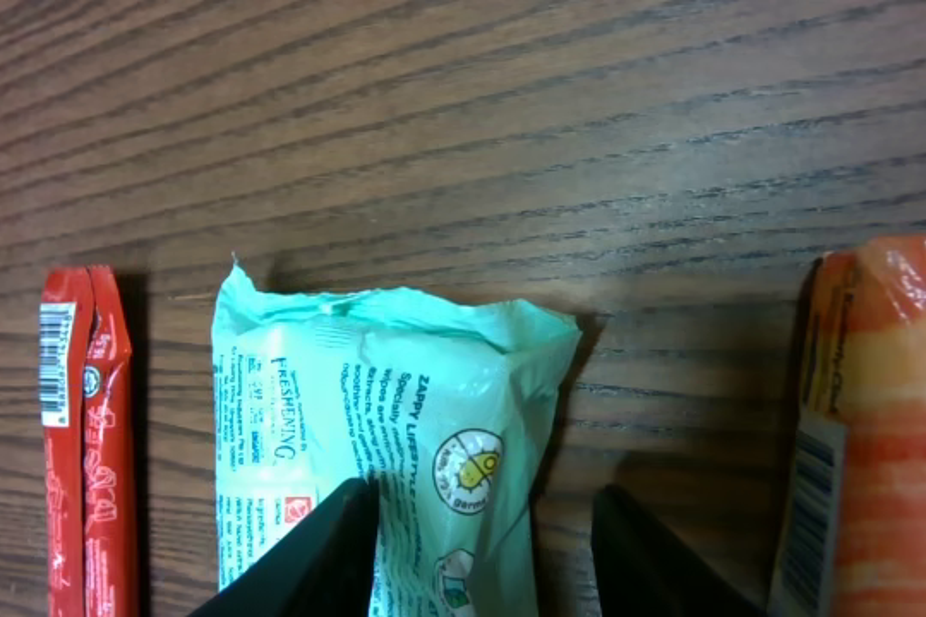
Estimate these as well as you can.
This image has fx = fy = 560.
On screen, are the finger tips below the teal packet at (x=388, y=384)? Yes.
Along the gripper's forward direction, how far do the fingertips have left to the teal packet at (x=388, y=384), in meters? 0.010 meters.
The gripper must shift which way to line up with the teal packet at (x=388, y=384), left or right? Left.
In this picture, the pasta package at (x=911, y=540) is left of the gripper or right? Right.
